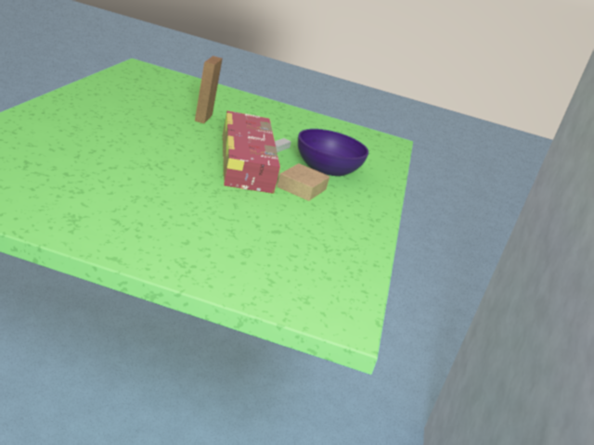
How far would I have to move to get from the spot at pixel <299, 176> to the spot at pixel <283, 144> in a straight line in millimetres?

Around 186 mm

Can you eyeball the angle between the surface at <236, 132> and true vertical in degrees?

Around 90°

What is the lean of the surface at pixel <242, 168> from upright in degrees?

Around 0°

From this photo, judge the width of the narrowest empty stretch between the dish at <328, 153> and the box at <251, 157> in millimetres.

Around 53 mm

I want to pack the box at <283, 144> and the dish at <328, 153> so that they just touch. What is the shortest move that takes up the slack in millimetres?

Around 32 mm

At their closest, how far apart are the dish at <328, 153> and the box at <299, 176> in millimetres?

Around 38 mm

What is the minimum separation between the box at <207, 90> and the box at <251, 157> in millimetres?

Around 59 mm

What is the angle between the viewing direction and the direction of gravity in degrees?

Around 63°

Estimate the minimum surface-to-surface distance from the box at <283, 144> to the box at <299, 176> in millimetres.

Around 109 mm

